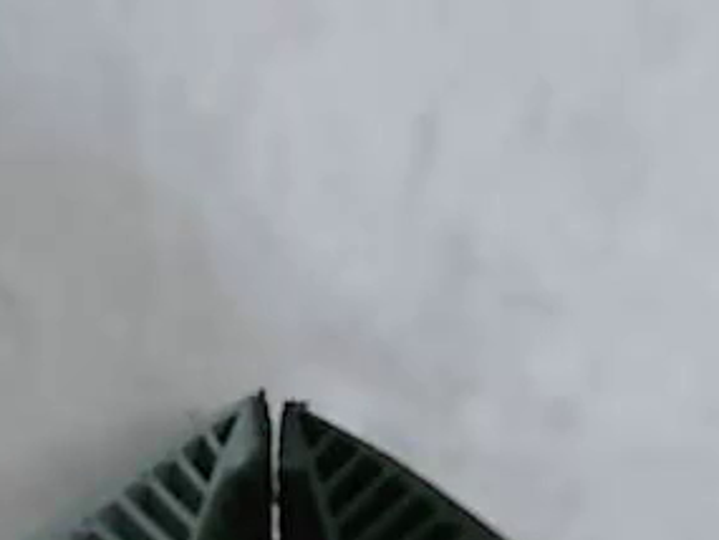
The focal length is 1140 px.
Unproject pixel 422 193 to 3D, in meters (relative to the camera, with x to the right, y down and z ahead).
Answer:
(0.007, -0.008, 0.124)

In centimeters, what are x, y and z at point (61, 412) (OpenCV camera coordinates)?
(-3.4, 1.6, 12.8)

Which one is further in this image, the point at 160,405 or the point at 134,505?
the point at 160,405

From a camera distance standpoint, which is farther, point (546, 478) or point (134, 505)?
point (546, 478)

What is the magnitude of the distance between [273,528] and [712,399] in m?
0.05

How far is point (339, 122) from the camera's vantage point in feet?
0.40

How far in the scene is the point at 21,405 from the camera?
0.13 metres

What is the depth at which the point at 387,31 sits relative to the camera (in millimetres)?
121

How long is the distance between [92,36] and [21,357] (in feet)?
0.12

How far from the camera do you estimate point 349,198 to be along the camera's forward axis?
124 millimetres

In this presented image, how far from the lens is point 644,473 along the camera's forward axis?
12.7cm

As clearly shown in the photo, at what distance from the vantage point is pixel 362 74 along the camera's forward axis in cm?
12.2

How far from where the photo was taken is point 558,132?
0.12m

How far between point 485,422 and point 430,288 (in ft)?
0.05

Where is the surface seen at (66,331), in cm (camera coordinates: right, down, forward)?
(-3.3, 0.7, 12.7)

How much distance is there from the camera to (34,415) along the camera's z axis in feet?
0.42

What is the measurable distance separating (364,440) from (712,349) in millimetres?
40

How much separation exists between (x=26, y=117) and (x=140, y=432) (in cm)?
3.7

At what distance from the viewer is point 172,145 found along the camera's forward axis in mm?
124
